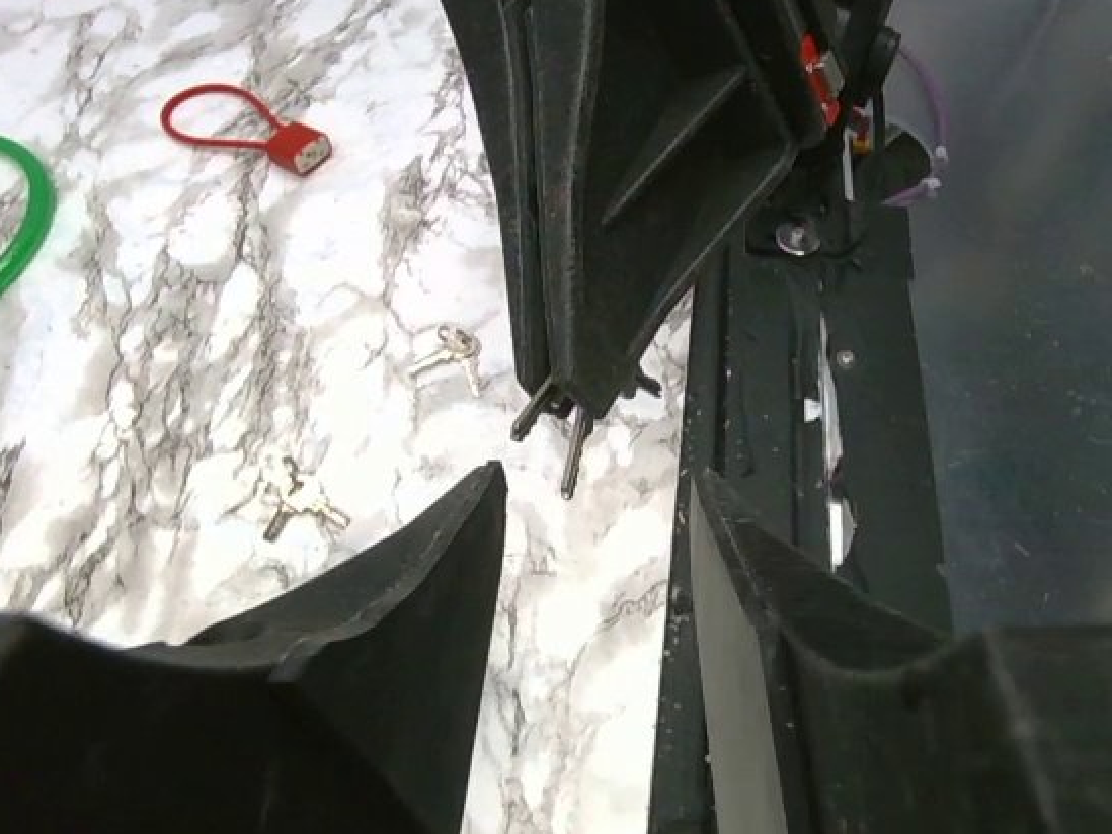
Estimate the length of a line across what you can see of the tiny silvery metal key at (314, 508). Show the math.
Real span: about 4.0 cm
Edges: (281, 500), (347, 517)
Span in pixels = sqrt((347 - 281)^2 + (517 - 500)^2) = 68 px
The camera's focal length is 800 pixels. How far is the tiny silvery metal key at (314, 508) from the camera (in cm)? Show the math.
Depth = focal length * real span / span in pixels = 800 * 4.0 / 68 = 47.1 cm
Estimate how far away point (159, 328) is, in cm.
49.4
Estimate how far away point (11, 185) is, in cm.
54.9
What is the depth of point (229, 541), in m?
0.43
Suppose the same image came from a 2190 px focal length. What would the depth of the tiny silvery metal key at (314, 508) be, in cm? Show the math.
Depth = focal length * real span / span in pixels = 2190 * 4.0 / 68 = 128.8 cm
